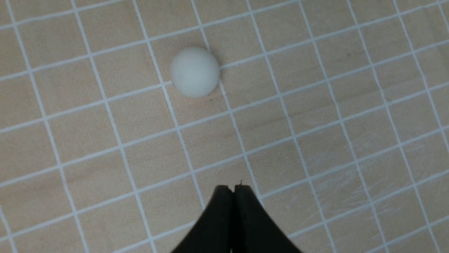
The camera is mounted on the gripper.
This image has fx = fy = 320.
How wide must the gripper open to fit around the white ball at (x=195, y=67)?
38 mm
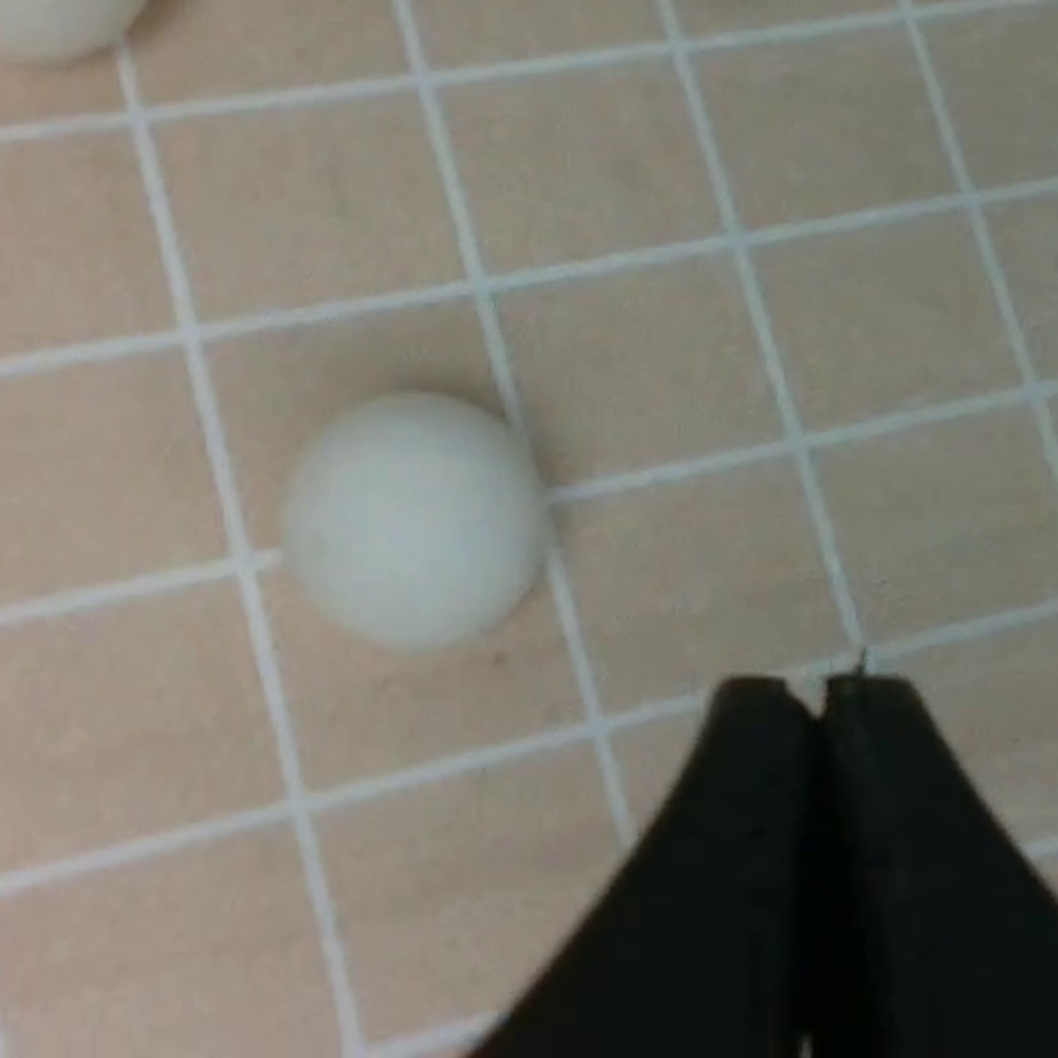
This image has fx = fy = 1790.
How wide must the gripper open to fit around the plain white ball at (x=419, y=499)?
38 mm
